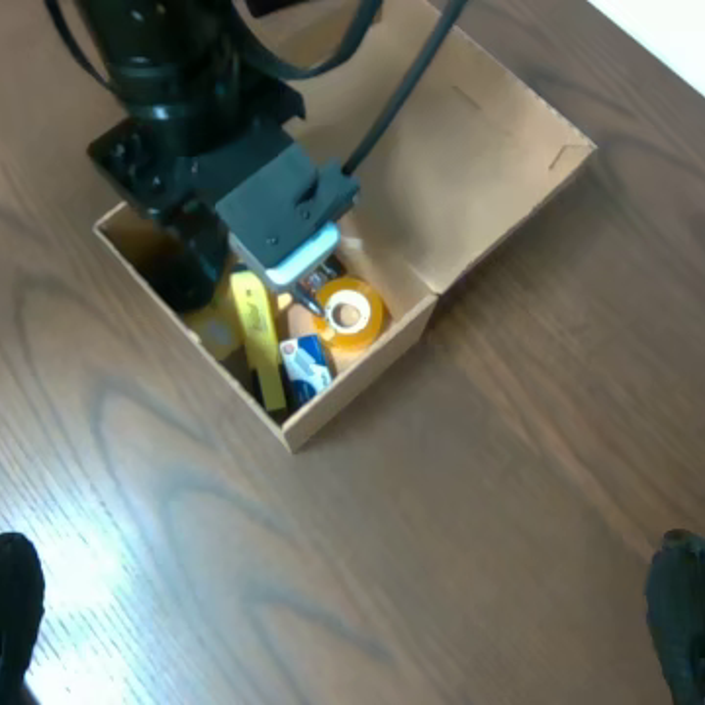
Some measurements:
[request] whats the distance to the yellow tape roll at (351, 322) from the gripper fingers
[reply] 40.5 cm.
